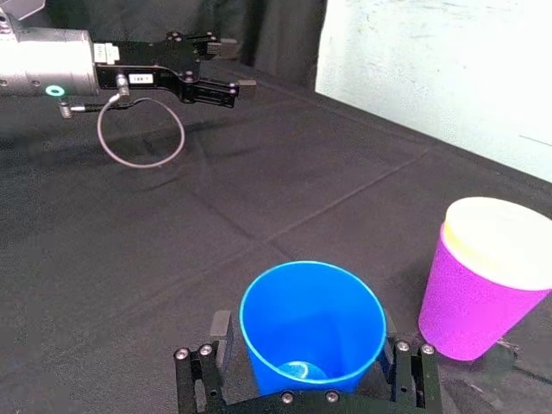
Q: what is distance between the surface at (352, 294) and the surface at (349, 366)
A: Somewhere around 41 mm.
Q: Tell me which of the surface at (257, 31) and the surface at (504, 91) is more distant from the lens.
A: Farther: the surface at (257, 31)
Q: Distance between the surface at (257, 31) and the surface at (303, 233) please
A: About 669 mm apart.
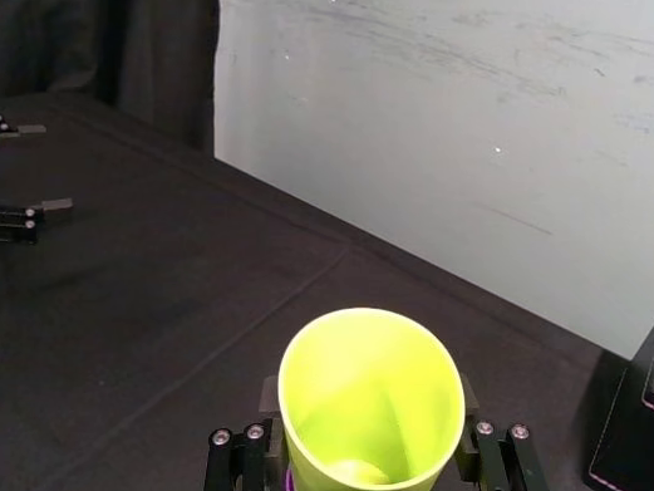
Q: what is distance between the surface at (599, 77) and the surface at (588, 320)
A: Somewhere around 330 mm.
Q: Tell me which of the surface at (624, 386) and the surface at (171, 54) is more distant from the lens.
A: Farther: the surface at (171, 54)
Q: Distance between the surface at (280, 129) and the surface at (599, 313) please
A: About 607 mm apart.
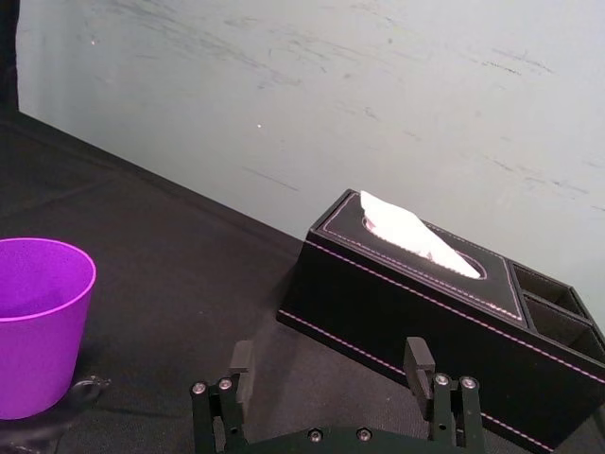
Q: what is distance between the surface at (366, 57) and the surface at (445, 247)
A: Somewhere around 407 mm.
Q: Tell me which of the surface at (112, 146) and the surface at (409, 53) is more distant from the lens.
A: Farther: the surface at (112, 146)
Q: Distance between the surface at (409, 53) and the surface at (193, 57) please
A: About 392 mm apart.
